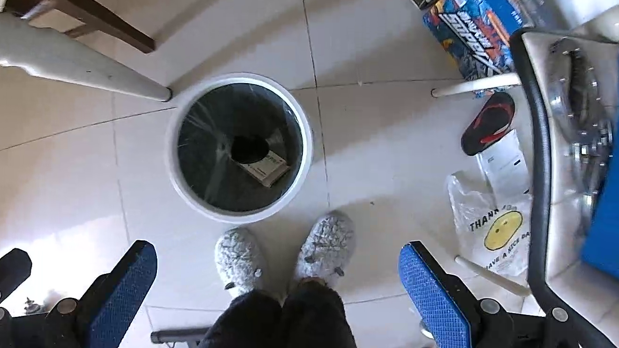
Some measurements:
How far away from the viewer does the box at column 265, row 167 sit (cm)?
62.3
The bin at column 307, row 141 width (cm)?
25.2
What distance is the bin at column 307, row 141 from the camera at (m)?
0.457
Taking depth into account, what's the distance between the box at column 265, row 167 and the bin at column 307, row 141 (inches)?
7.4
